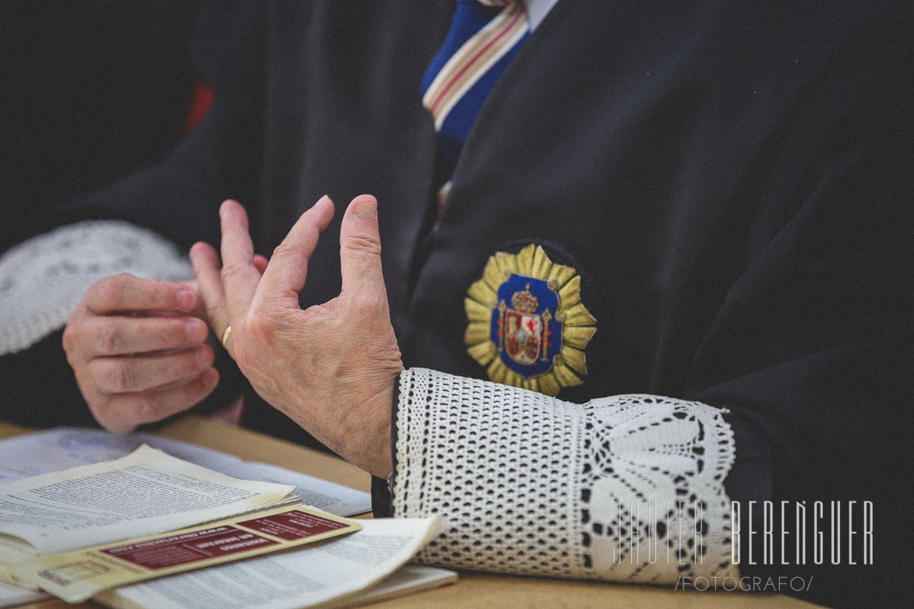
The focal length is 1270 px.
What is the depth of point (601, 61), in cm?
81.4
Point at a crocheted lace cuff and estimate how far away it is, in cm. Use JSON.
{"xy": [563, 481], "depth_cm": 65.6}
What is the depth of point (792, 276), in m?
0.703
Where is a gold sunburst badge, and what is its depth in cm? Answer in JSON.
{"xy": [528, 322], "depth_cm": 80.5}
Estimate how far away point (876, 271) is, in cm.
68.2
